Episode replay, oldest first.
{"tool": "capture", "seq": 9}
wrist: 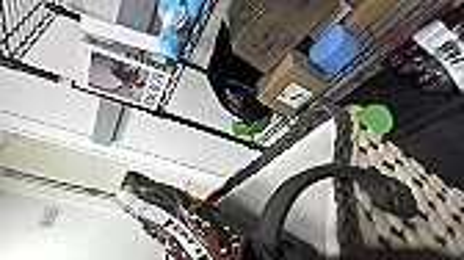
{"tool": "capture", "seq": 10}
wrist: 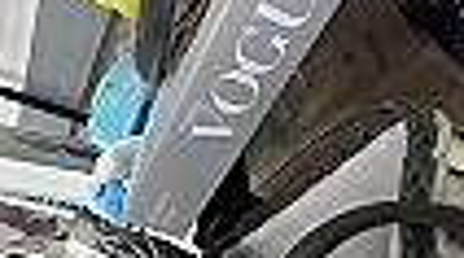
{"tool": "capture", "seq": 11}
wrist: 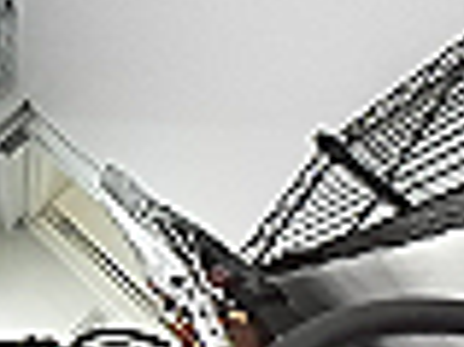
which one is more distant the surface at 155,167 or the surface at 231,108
The surface at 155,167.
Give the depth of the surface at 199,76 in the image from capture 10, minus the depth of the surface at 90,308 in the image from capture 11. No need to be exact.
-9 feet.
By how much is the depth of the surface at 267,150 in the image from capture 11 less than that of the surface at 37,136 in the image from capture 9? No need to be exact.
2 feet.
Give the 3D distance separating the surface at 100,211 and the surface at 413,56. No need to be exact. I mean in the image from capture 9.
Approximately 10 feet.
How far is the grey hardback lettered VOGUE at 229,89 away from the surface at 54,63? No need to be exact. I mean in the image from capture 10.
Approximately 2 feet.
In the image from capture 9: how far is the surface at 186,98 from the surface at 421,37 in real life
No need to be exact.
Approximately 3 feet.
